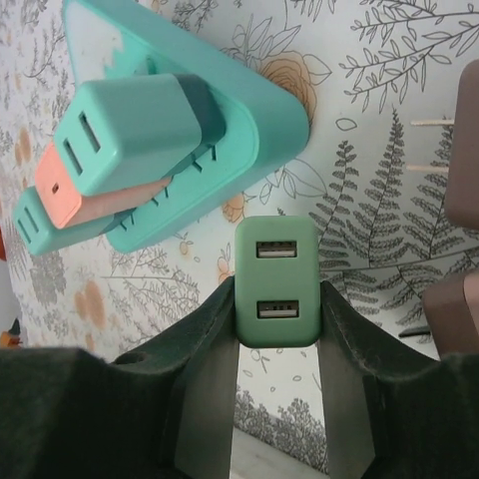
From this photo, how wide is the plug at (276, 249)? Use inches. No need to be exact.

1 in

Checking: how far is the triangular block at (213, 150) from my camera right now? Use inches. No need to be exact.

6 in

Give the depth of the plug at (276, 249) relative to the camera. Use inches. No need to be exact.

5 in

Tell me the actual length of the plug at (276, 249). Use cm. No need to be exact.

4 cm

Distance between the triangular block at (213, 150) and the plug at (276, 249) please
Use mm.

59 mm

